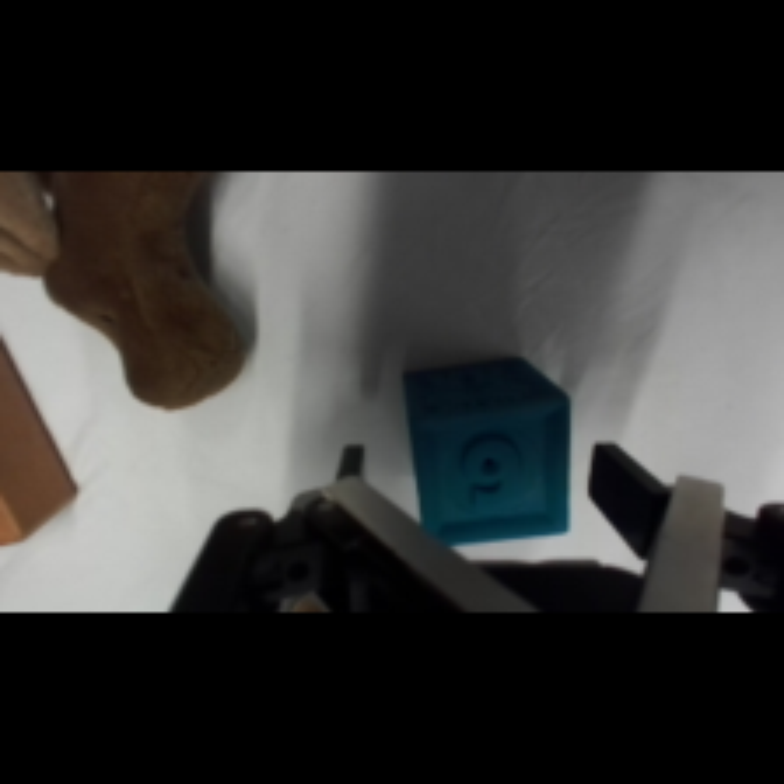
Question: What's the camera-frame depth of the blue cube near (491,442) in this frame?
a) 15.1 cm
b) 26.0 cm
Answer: a

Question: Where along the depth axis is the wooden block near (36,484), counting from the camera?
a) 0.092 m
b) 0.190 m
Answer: b

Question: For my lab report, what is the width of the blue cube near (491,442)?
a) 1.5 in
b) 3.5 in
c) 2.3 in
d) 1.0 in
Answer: c

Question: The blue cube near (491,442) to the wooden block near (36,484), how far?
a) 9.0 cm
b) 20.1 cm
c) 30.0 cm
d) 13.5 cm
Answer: b

